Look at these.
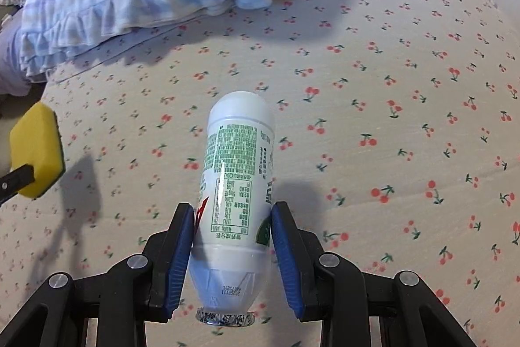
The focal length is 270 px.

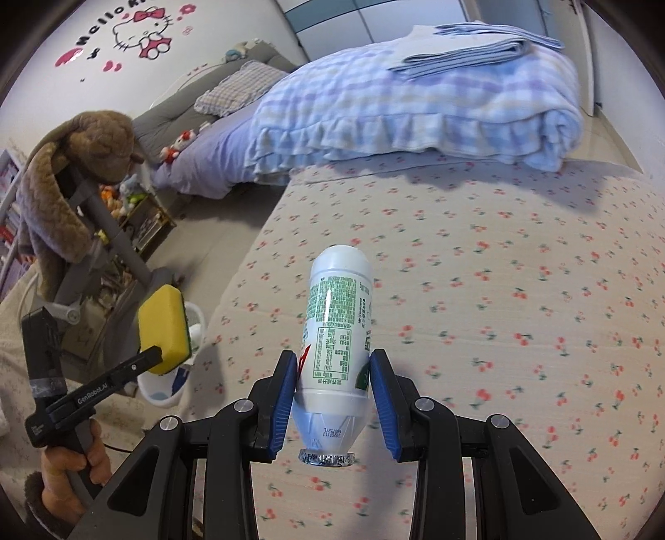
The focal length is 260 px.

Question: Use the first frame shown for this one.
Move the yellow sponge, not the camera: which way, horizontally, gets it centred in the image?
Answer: Right.

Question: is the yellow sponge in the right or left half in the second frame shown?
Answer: Left.

